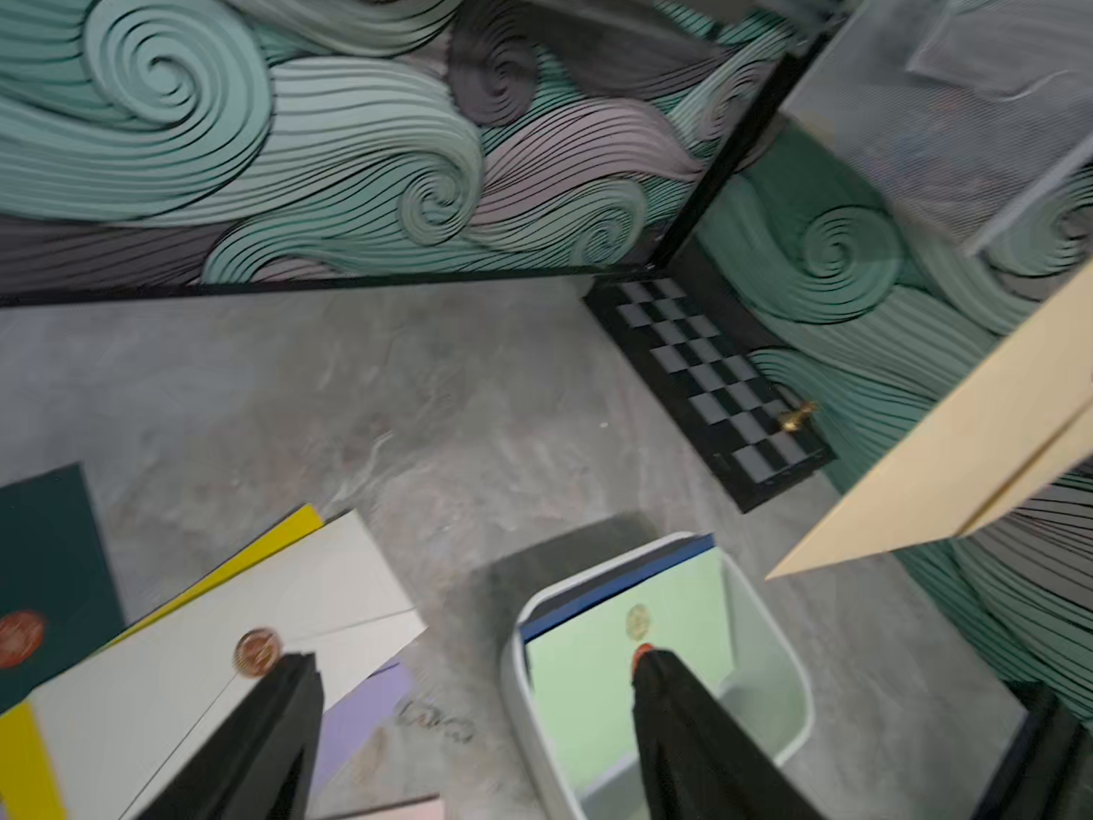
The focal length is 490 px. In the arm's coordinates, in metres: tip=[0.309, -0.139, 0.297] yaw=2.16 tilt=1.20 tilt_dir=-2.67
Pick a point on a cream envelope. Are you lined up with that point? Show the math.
Cream envelope: pixel (115, 724)
Spot straight below the gripper: (339, 791)
Error right in the picture ≈ -0.139 m
Error up in the picture ≈ 0.028 m
Picture right, in the arm's axes = (cos(yaw), sin(yaw)) = (cos(2.16), sin(2.16)) = (-0.556, 0.831)
Picture up, in the arm's axes = (-sin(yaw), cos(yaw)) = (-0.831, -0.556)
Move = error right * picture right + error up * picture up = -0.139 * (-0.556, 0.831) + 0.028 * (-0.831, -0.556) = (0.054, -0.131) m
Goal = tip + move = (0.309, -0.139) + (0.054, -0.131) = (0.363, -0.270) m
Length of the move = sqrt(0.054^2 + (-0.131)^2) = 0.142 m
Lined up (within 0.02 m)? 0.142 >= 0.02, so no
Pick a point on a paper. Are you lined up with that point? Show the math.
Paper: pixel (580, 654)
Spot straight below the gripper: (339, 791)
Error right in the picture ≈ 0.154 m
Error up in the picture ≈ 0.074 m
Picture right, in the arm's axes = (cos(yaw), sin(yaw)) = (cos(2.16), sin(2.16)) = (-0.556, 0.831)
Picture up, in the arm's axes = (-sin(yaw), cos(yaw)) = (-0.831, -0.556)
Move = error right * picture right + error up * picture up = 0.154 * (-0.556, 0.831) + 0.074 * (-0.831, -0.556) = (-0.147, 0.087) m
Goal = tip + move = (0.309, -0.139) + (-0.147, 0.087) = (0.162, -0.052) m
Length of the move = sqrt((-0.147)^2 + 0.087^2) = 0.171 m
Lined up (within 0.02 m)? 0.171 >= 0.02, so no
